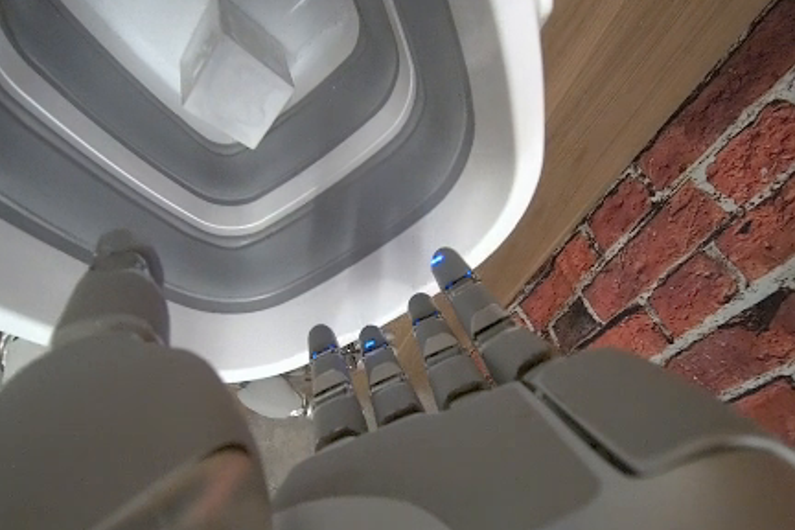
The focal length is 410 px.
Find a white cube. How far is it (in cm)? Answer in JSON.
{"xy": [241, 59], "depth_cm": 24.7}
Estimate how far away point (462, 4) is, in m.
0.15
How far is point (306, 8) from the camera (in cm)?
27.6
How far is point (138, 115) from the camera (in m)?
0.26
